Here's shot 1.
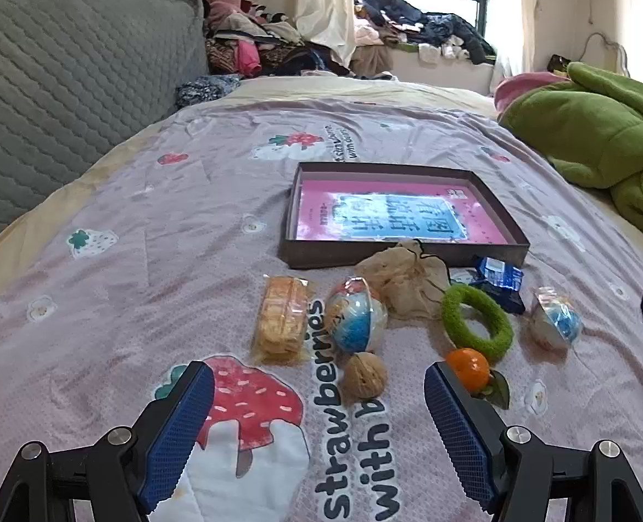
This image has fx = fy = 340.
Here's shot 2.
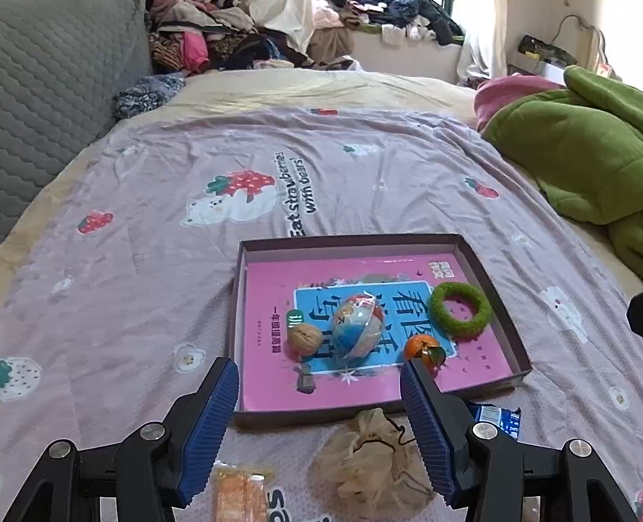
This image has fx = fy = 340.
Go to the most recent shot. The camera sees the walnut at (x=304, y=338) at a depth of 319 millimetres.
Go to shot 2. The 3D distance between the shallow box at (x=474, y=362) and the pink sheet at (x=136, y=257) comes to 445 millimetres.
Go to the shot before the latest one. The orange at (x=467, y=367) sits 223 millimetres from the camera.
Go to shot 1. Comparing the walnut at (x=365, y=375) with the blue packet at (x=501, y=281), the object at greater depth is the blue packet.
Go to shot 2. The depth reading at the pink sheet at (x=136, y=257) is 419 millimetres.
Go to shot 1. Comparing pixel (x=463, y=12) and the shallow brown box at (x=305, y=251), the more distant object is pixel (x=463, y=12).
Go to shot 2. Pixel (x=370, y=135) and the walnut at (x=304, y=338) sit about 563 millimetres from each other.
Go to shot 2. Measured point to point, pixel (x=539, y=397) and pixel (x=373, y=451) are 204 millimetres apart.
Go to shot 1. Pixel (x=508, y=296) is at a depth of 305 millimetres.
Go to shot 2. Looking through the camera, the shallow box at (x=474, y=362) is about 325 millimetres away.
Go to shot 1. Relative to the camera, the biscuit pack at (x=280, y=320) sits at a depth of 276 millimetres.
